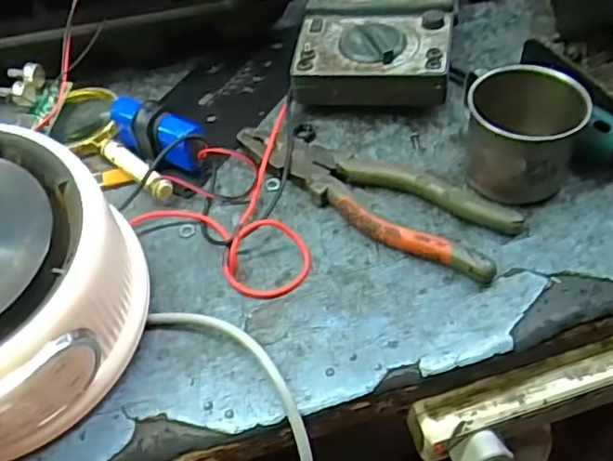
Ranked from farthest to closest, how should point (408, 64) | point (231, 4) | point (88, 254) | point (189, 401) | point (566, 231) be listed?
point (231, 4) → point (408, 64) → point (566, 231) → point (189, 401) → point (88, 254)

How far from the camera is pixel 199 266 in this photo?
397 millimetres

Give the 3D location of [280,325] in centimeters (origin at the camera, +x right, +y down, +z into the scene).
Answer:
(-1.5, 5.4, 36.5)

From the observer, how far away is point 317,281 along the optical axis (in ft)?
1.249

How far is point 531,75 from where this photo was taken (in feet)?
1.285

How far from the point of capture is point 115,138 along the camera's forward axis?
1.502 feet

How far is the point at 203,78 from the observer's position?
1.689 feet

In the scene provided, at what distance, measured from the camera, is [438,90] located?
1.439 ft

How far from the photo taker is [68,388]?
306mm

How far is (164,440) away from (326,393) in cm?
8.6

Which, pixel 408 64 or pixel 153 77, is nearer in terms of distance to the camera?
pixel 408 64

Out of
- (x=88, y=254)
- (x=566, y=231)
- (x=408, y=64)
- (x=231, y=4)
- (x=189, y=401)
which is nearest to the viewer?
(x=88, y=254)

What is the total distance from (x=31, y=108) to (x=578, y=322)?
400 mm

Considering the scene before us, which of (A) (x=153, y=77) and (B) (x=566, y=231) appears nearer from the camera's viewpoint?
(B) (x=566, y=231)

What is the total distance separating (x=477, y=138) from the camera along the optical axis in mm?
394

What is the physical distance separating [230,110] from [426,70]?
0.495 ft

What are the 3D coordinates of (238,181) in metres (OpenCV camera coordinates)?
(-0.047, -0.033, 0.439)

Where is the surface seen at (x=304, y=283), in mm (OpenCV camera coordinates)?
(-1, 32, 380)

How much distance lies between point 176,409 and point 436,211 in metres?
0.199

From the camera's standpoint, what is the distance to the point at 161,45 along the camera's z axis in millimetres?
523

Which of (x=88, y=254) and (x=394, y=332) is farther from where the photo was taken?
(x=394, y=332)

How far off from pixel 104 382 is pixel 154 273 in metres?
0.085

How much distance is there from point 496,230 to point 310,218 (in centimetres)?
11.6
